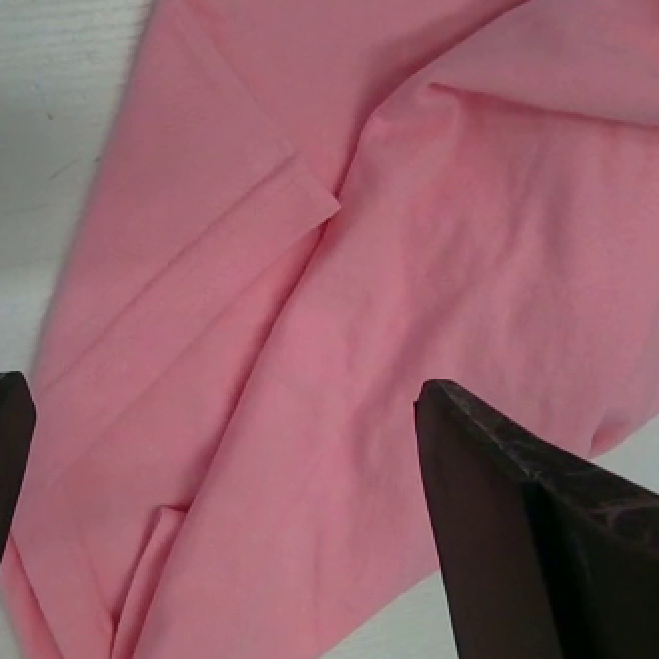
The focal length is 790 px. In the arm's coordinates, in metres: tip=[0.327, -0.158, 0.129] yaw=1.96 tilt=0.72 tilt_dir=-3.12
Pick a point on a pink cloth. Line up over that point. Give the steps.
Pink cloth: pixel (539, 183)
Where the gripper would land: (130, 287)
Gap right in the picture ≈ 0.144 m
Gap up in the picture ≈ 0.030 m
Picture right, in the arm's axes = (cos(yaw), sin(yaw)) = (cos(1.96), sin(1.96)) = (-0.379, 0.925)
Picture up, in the arm's axes = (-sin(yaw), cos(yaw)) = (-0.925, -0.379)
Move = gap right * picture right + gap up * picture up = 0.144 * (-0.379, 0.925) + 0.030 * (-0.925, -0.379) = (-0.082, 0.122) m
Goal = tip + move = (0.327, -0.158) + (-0.082, 0.122) = (0.245, -0.036) m
Length of the move = sqrt((-0.082)^2 + 0.122^2) = 0.147 m
Already lined up (within 0.02 m)? 0.147 >= 0.02, so no
